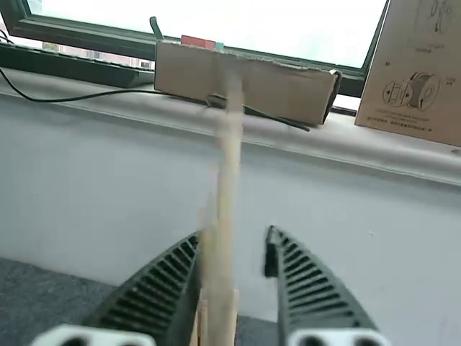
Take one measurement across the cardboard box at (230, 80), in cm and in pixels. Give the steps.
Physical size ≈ 17.5 cm
Edge pixels: (155, 67), (333, 99)
Size in pixels = √((333 - 155)² + (99 - 67)²) = 181 px
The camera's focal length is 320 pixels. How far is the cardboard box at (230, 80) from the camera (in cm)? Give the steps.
Distance from the camera = focal length × physical size / size in pixels = 320 × 17.5 / 181 = 30.9 cm
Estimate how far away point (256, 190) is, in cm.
37.8
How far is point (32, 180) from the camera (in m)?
0.42
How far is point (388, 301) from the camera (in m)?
0.40
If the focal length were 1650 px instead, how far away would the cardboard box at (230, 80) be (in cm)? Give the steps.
Distance from the camera = focal length × physical size / size in pixels = 1650 × 17.5 / 181 = 159.5 cm
